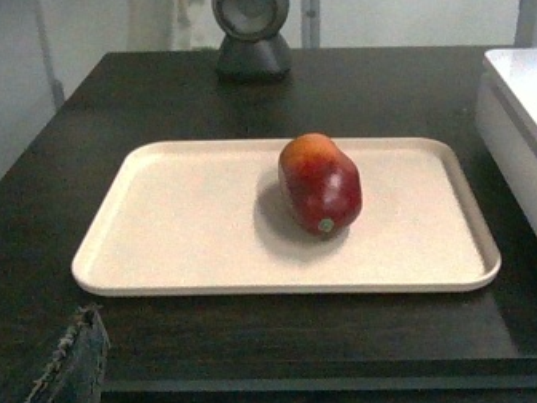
Give me the width of the mango at pixel (320, 183), please. (in inches) Answer: 2 inches
What's the distance to the mango at pixel (320, 183) from the camera position (inches)? Answer: 19 inches
